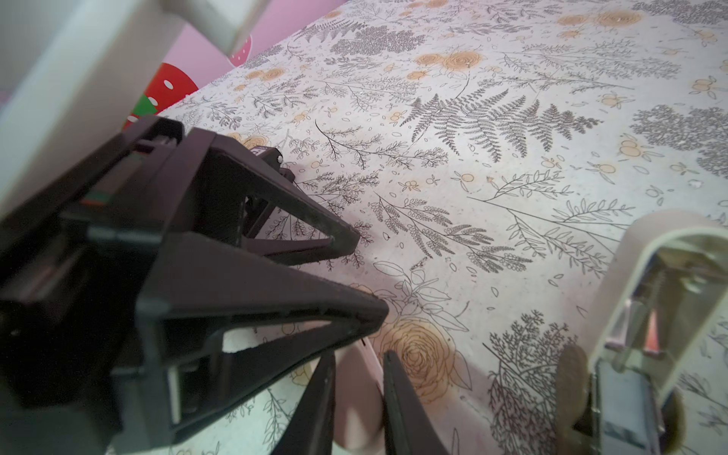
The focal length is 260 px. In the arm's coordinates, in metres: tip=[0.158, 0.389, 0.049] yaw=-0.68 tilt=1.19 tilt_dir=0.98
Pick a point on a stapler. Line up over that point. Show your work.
Stapler: pixel (661, 299)
Going straight down, the gripper lands at: (357, 367)
Gap right in the image ≈ 0.101 m
Gap up in the image ≈ 0.011 m
Image right, in the arm's axes = (cos(yaw), sin(yaw)) = (cos(-0.68), sin(-0.68)) = (0.778, -0.629)
Image up, in the arm's axes = (-sin(yaw), cos(yaw)) = (0.629, 0.778)
Move = gap right * image right + gap up * image up = 0.101 * (0.778, -0.629) + 0.011 * (0.629, 0.778) = (0.085, -0.055) m
Goal = tip + move = (0.158, 0.389) + (0.085, -0.055) = (0.243, 0.334) m
Distance to move = sqrt(0.085^2 + (-0.055)^2) = 0.101 m
Lined up already (within 0.02 m)? 0.101 >= 0.02, so no
